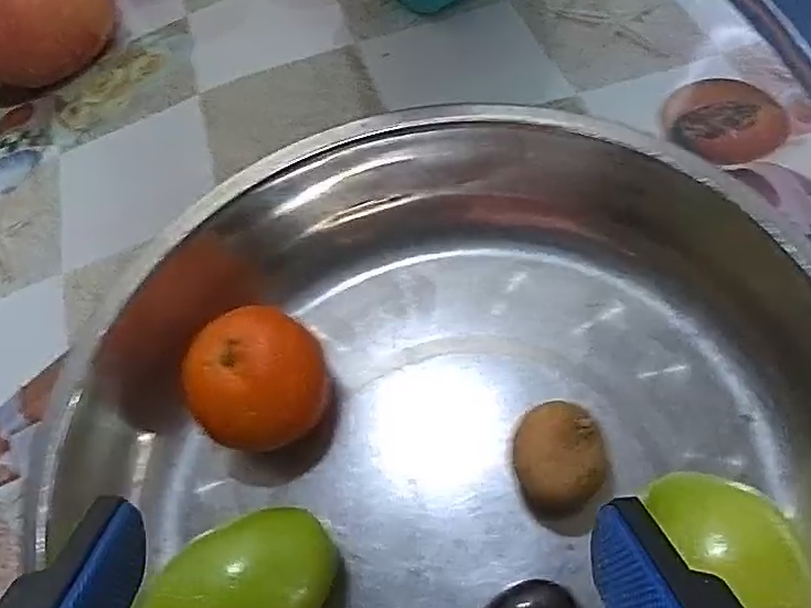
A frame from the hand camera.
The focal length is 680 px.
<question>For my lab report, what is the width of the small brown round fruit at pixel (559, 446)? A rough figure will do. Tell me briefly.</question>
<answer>Just about 2 centimetres.</answer>
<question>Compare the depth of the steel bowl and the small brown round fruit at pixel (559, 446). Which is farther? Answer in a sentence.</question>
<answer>It would be the steel bowl.</answer>
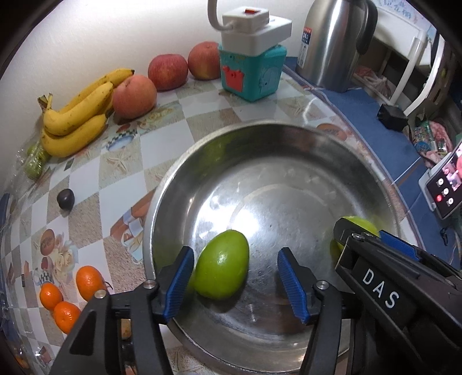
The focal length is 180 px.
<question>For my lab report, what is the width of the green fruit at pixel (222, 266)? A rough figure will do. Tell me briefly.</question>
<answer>Just about 4 centimetres.</answer>
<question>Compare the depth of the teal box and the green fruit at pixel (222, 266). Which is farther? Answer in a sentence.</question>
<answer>It would be the teal box.</answer>
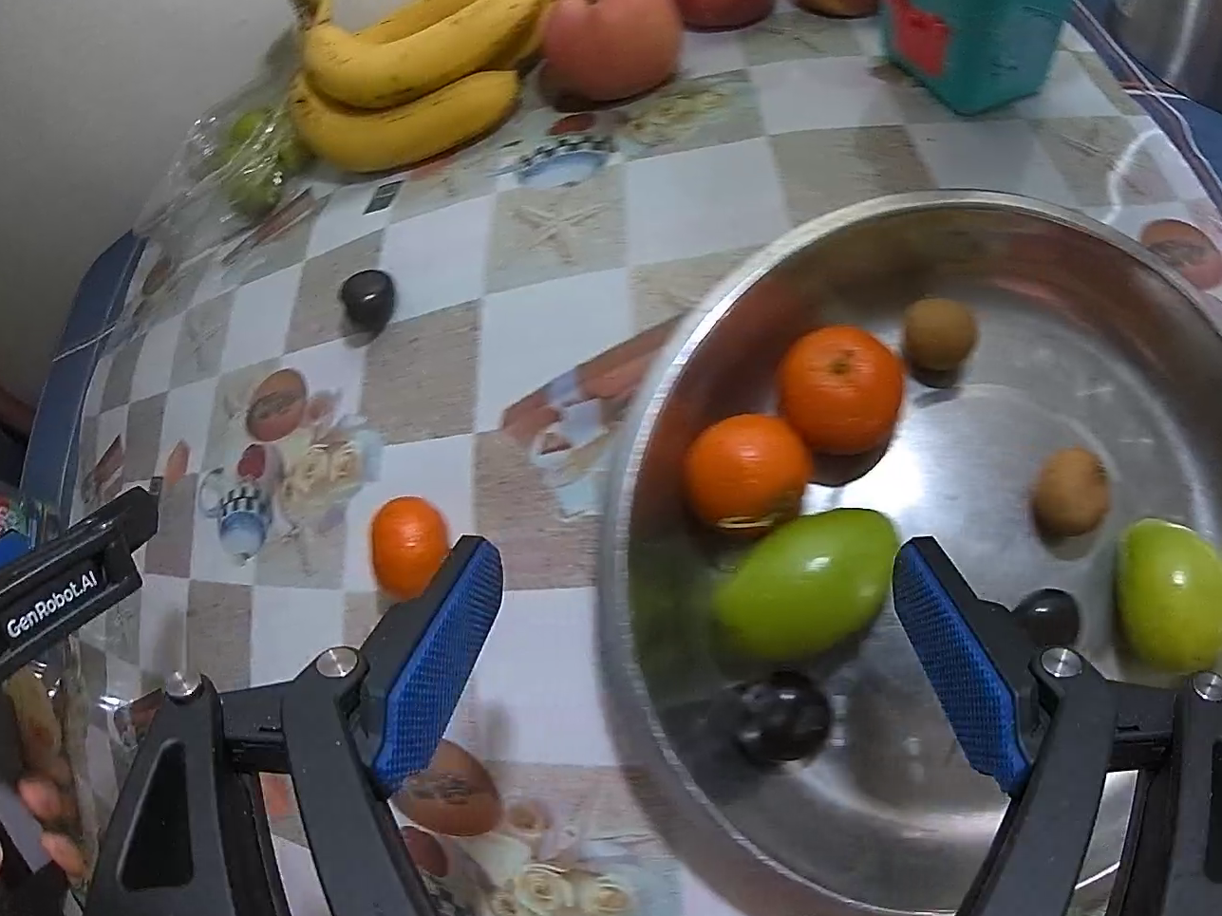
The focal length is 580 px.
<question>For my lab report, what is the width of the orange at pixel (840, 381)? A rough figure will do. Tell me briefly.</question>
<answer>Just about 4 centimetres.</answer>
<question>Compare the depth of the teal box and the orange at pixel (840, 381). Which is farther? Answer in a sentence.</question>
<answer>It would be the teal box.</answer>
